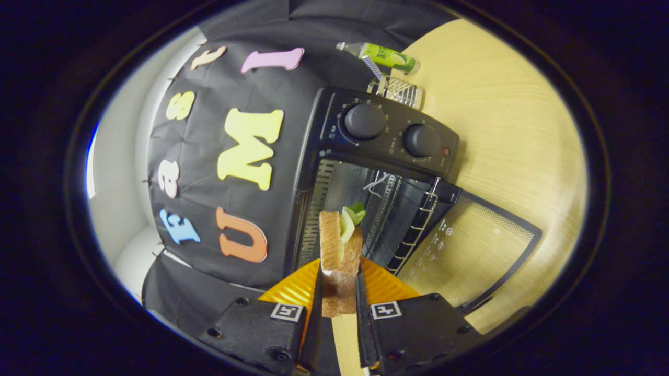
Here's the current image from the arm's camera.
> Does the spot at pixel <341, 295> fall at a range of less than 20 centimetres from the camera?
Yes
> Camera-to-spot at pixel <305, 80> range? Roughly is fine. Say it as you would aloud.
Fifty-one centimetres
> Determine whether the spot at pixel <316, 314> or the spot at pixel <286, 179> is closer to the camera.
The spot at pixel <316, 314>
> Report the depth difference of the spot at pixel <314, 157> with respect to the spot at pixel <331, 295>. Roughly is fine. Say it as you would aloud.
Five centimetres
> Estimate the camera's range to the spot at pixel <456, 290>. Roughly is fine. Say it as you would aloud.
Twelve centimetres
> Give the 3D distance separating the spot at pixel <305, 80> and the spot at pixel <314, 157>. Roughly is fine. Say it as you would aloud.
Sixty-one centimetres
